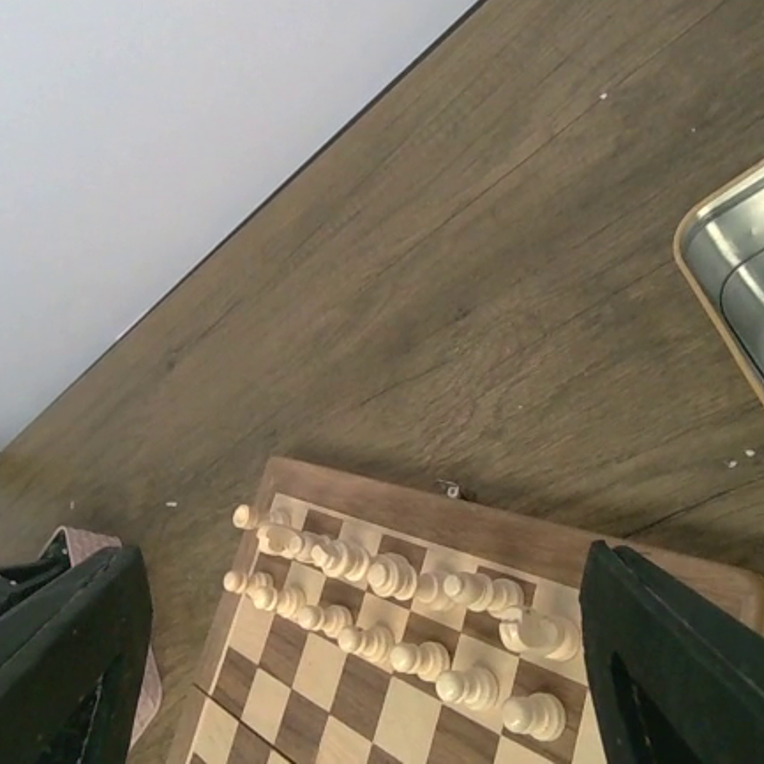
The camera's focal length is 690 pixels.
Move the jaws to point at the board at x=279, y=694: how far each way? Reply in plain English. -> 4.3 centimetres left and 25.0 centimetres down, roughly.
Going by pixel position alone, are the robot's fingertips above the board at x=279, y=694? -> Yes.
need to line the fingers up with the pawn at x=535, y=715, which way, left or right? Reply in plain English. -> The answer is right.
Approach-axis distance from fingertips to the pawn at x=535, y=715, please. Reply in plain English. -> 9.8 centimetres forward.
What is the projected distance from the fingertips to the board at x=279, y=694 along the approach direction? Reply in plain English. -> Still 17.6 centimetres.
